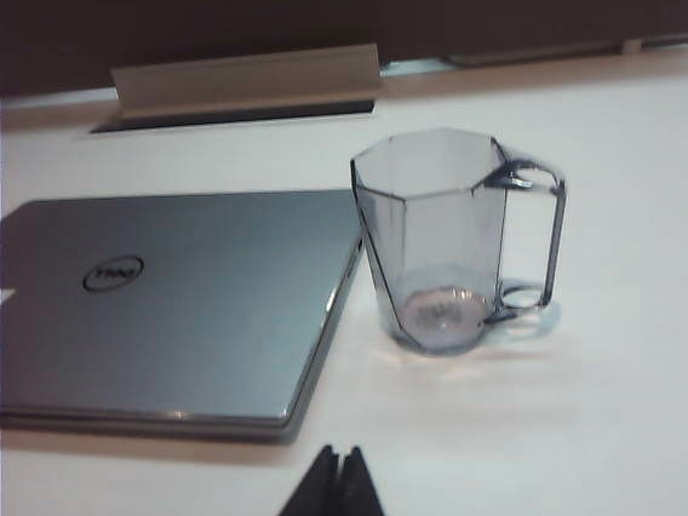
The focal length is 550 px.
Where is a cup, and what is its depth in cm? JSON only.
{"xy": [429, 201], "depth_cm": 24.5}
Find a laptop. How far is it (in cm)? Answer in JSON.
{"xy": [162, 316], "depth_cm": 33.6}
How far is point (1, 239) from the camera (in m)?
0.448
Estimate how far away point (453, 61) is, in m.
0.757
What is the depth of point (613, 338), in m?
0.302
